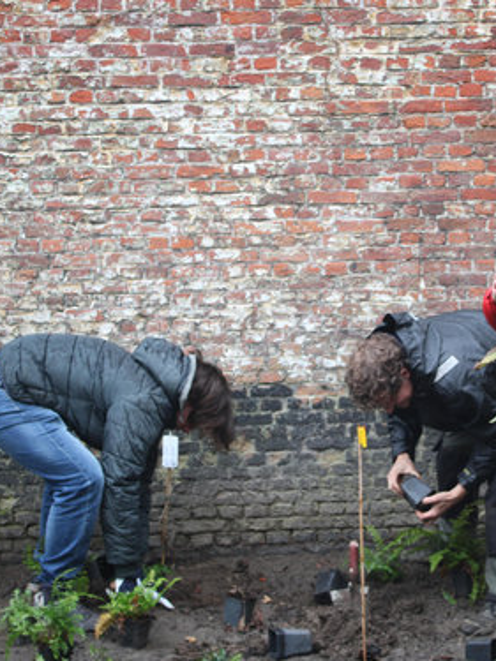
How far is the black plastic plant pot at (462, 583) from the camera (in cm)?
493.0
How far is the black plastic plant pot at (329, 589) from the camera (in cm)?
503.1
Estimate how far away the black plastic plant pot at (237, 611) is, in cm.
473.0
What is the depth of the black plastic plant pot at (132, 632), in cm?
432.4
